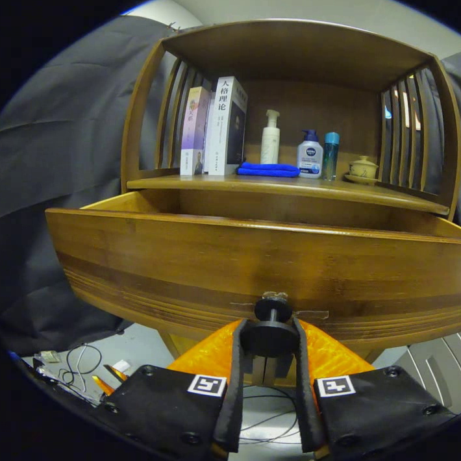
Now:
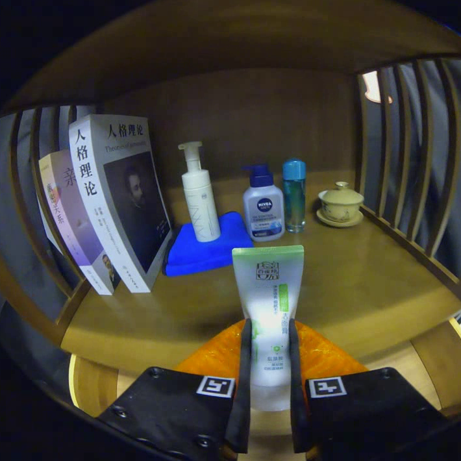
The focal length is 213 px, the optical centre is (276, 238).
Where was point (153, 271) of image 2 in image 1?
[229, 168]
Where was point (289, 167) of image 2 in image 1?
[329, 136]
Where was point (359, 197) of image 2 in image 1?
[373, 163]
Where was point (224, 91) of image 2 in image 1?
[297, 93]
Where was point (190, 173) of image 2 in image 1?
[269, 127]
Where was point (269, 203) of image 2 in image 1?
[314, 151]
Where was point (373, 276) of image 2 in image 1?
[374, 190]
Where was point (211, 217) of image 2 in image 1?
[275, 154]
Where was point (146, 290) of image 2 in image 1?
[221, 174]
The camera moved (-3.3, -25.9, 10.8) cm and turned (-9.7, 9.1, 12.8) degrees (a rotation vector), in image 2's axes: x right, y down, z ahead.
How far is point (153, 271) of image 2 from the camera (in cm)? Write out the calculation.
Match in image 1: (229, 168)
Lens distortion: too large to triangulate
Depth by eye ~ 26.7 cm
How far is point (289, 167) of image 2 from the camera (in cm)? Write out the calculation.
Match in image 1: (329, 136)
Lens distortion: too large to triangulate
Depth by eye ~ 30.1 cm
